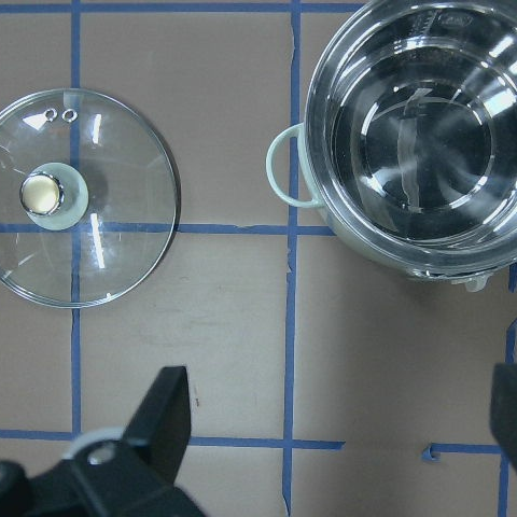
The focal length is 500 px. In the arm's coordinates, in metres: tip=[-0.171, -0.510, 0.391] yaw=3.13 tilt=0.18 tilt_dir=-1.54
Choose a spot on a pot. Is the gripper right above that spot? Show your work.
Pot: at (450, 131)
Spot straight below the gripper: (325, 283)
Gap right in the picture: about 0.123 m
Gap up in the picture: about 0.151 m
Picture right, in the arm's axes = (cos(yaw), sin(yaw)) = (cos(3.13), sin(3.13)) = (-1.000, 0.012)
Picture up, in the arm's axes = (-sin(yaw), cos(yaw)) = (-0.012, -1.000)
Move = gap right * picture right + gap up * picture up = 0.123 * (-1.000, 0.012) + 0.151 * (-0.012, -1.000) = (-0.125, -0.150) m
New position = tip + move = (-0.171, -0.510) + (-0.125, -0.150) = (-0.296, -0.660) m
Length of the move = sqrt((-0.125)^2 + (-0.150)^2) = 0.195 m
Lined up (within 0.02 m)? 0.195 >= 0.02, so no
